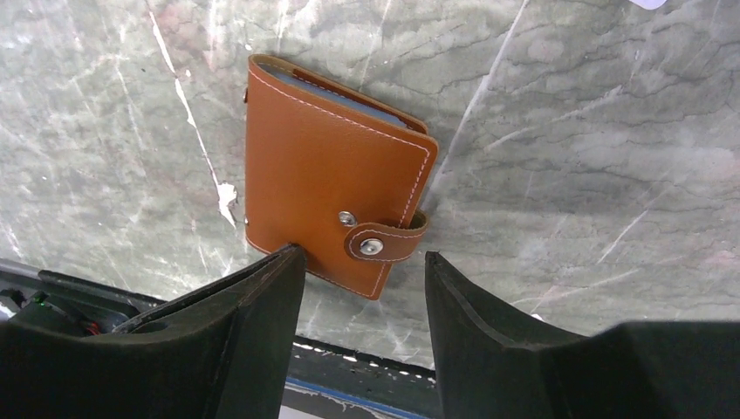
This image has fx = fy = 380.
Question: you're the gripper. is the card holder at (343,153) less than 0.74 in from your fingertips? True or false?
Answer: False

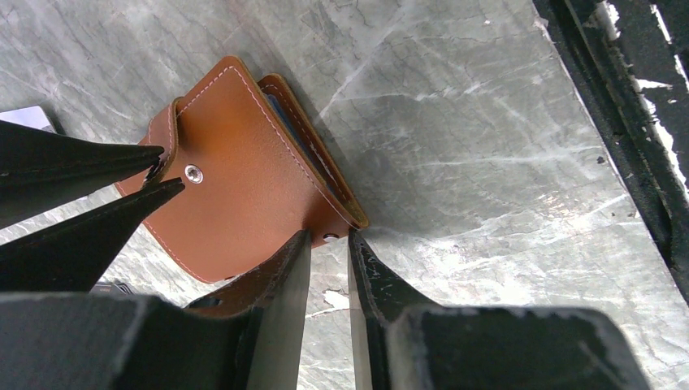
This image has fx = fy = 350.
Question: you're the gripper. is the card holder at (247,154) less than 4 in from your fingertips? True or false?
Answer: True

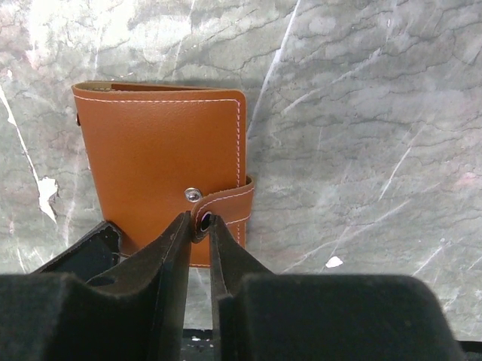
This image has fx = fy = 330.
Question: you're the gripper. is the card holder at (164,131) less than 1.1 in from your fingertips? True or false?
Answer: False

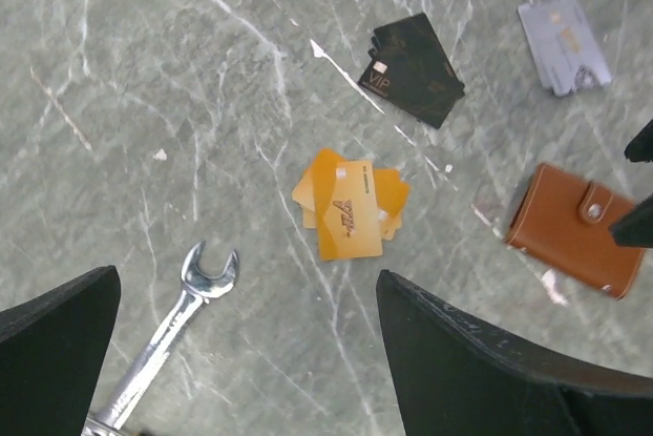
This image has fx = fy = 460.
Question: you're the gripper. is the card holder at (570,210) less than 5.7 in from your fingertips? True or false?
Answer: False

